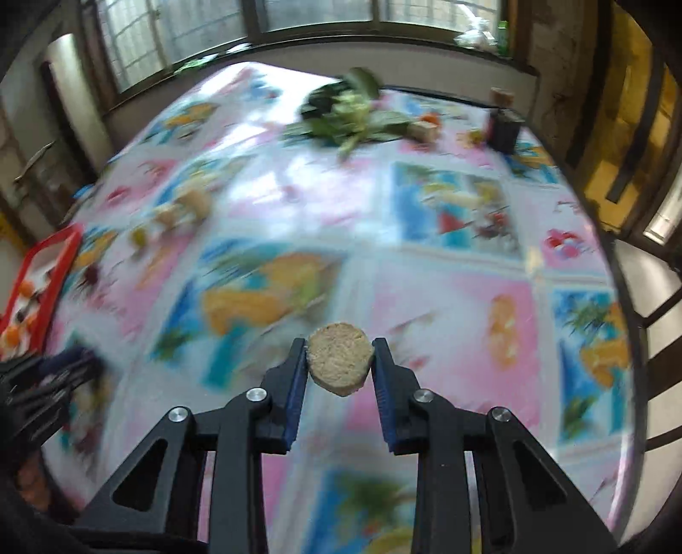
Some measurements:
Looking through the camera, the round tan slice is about 10.5 cm away.
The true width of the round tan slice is 2.7 cm.
